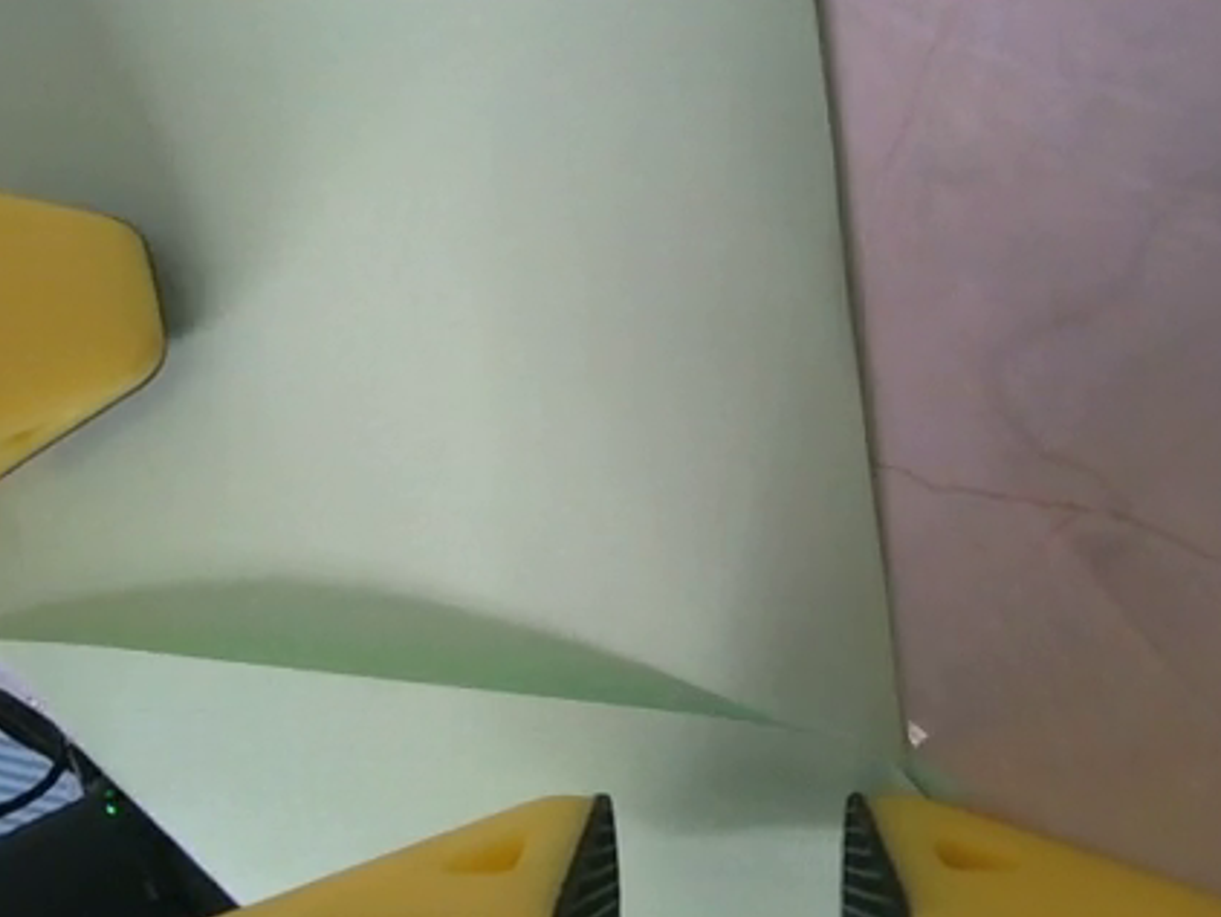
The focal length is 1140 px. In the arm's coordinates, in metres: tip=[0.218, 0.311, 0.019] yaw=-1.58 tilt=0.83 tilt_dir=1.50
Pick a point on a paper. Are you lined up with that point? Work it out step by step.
Paper: at (420, 27)
Where the gripper would land, going straight down: (787, 812)
Error right in the image ≈ -0.039 m
Error up in the image ≈ 0.062 m
Image right, in the arm's axes = (cos(yaw), sin(yaw)) = (cos(-1.58), sin(-1.58)) = (-0.009, -1.000)
Image up, in the arm's axes = (-sin(yaw), cos(yaw)) = (1.000, -0.009)
Move = error right × image right + error up × image up = -0.039 × (-0.009, -1.000) + 0.062 × (1.000, -0.009) = (0.062, 0.038) m
New position = tip + move = (0.218, 0.311) + (0.062, 0.038) = (0.280, 0.349) m
Length of the move = √(0.062² + 0.038²) = 0.073 m
Lined up (within 0.02 m)? 0.073 ≥ 0.02, so no
